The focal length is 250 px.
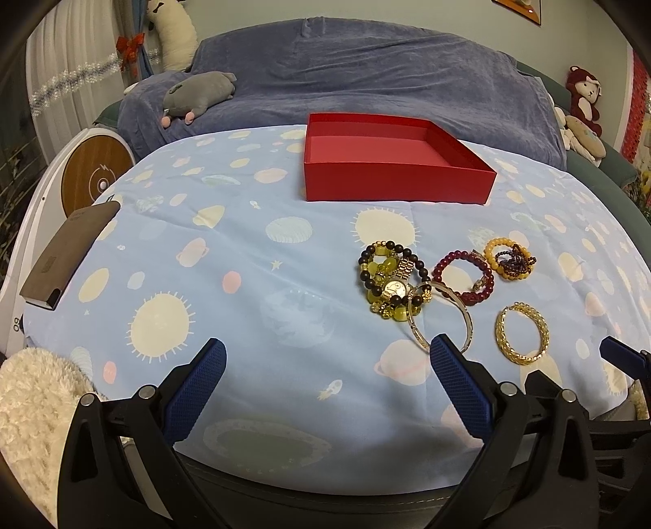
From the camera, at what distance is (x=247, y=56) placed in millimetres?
1036

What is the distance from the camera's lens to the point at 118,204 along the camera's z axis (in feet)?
0.982

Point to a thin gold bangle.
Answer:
[466,315]

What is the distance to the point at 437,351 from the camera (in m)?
0.100

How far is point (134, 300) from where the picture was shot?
183 millimetres

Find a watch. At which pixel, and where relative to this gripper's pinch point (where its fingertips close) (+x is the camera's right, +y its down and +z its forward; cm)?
[396,288], offset (5.3, -1.7, 5.2)

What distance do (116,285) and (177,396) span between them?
218 mm

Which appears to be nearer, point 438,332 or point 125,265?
point 438,332

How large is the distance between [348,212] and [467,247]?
0.132 meters

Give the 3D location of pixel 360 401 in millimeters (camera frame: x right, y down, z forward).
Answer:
(21, 83, 135)

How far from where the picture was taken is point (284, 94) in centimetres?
104.4

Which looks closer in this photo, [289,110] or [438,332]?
[438,332]

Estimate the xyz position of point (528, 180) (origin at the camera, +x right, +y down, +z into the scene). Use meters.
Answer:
(0.413, -0.173, 0.366)

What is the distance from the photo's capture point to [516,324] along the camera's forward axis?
16.3cm

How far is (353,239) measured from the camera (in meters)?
0.234

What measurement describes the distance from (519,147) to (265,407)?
1.285m

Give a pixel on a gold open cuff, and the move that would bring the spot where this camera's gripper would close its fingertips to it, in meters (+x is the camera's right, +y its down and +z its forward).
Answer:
[521, 358], offset (0.149, 0.037, 0.007)

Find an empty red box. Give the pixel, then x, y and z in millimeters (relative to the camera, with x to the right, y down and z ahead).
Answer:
(396, 178), at (78, -95, 258)

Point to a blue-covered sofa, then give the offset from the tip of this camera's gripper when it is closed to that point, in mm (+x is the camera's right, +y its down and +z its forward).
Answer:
(366, 77), offset (206, -977, 865)

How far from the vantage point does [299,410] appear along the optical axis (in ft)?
0.431

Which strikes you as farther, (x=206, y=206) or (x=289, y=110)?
(x=289, y=110)

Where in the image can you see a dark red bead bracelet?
[443,262]

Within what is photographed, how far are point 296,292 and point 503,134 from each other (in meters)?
1.167
